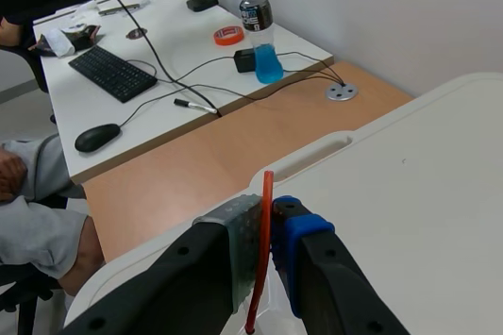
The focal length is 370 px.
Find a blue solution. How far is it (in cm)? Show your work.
Position in the image: (270, 71)
Endpoints: (268, 44), (270, 83)
Size in the image = √((270 - 268)² + (83 - 44)²) = 39 px
Actual size ≈ 9.0 cm
Depth = focal length · actual size / size in the image = 370 · 9.0 / 39 = 85.4 cm
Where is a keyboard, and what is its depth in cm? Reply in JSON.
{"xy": [123, 80], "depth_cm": 101.6}
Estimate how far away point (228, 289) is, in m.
0.103
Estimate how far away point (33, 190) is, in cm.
95.1
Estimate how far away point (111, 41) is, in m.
1.265
